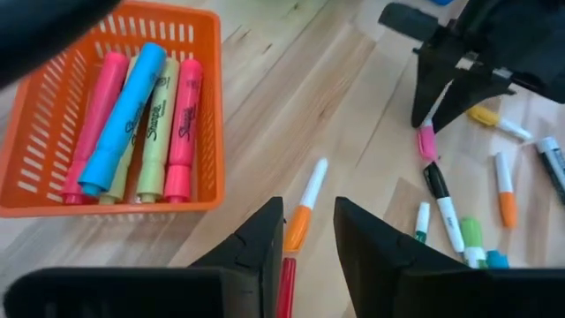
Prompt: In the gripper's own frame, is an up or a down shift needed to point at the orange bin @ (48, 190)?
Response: Down.

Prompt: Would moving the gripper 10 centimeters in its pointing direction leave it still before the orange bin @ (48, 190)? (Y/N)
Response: N.

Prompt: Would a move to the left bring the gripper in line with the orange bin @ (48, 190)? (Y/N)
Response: Y.

